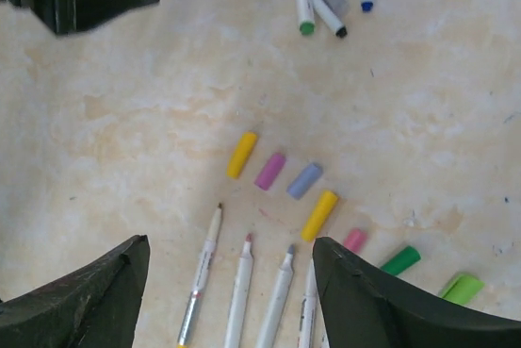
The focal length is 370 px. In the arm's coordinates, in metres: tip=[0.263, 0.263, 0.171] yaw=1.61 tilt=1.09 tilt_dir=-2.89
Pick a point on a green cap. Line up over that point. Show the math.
Green cap: pixel (408, 256)
Going straight down, the gripper lands at: (309, 250)
Gap right in the picture ≈ 0.072 m
Gap up in the picture ≈ -0.005 m
Picture right, in the arm's axes = (cos(yaw), sin(yaw)) = (cos(1.61), sin(1.61)) = (-0.039, 0.999)
Picture up, in the arm's axes = (-sin(yaw), cos(yaw)) = (-0.999, -0.039)
Move = gap right × picture right + gap up × picture up = 0.072 × (-0.039, 0.999) + (-0.005) × (-0.999, -0.039) = (0.002, 0.072) m
Goal = tip + move = (0.263, 0.263) + (0.002, 0.072) = (0.265, 0.335) m
Distance to move = √(0.002² + 0.072²) = 0.072 m
Lined up before moving (within 0.02 m)? 0.072 ≥ 0.02, so no
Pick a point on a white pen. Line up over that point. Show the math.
White pen: pixel (192, 308)
Going straight down, the gripper lands at: (309, 250)
Gap right in the picture ≈ -0.101 m
Gap up in the picture ≈ -0.049 m
Picture right, in the arm's axes = (cos(yaw), sin(yaw)) = (cos(1.61), sin(1.61)) = (-0.039, 0.999)
Picture up, in the arm's axes = (-sin(yaw), cos(yaw)) = (-0.999, -0.039)
Move = gap right × picture right + gap up × picture up = -0.101 × (-0.039, 0.999) + (-0.049) × (-0.999, -0.039) = (0.053, -0.099) m
Goal = tip + move = (0.263, 0.263) + (0.053, -0.099) = (0.316, 0.164) m
Distance to move = √(0.053² + (-0.099)²) = 0.112 m
Lined up before moving (within 0.02 m)? 0.112 ≥ 0.02, so no
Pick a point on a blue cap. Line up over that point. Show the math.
Blue cap: pixel (310, 175)
Going straight down, the gripper lands at: (309, 250)
Gap right in the picture ≈ 0.005 m
Gap up in the picture ≈ 0.058 m
Picture right, in the arm's axes = (cos(yaw), sin(yaw)) = (cos(1.61), sin(1.61)) = (-0.039, 0.999)
Picture up, in the arm's axes = (-sin(yaw), cos(yaw)) = (-0.999, -0.039)
Move = gap right × picture right + gap up × picture up = 0.005 × (-0.039, 0.999) + 0.058 × (-0.999, -0.039) = (-0.058, 0.003) m
Goal = tip + move = (0.263, 0.263) + (-0.058, 0.003) = (0.205, 0.266) m
Distance to move = √((-0.058)² + 0.003²) = 0.058 m
Lined up before moving (within 0.02 m)? 0.058 ≥ 0.02, so no
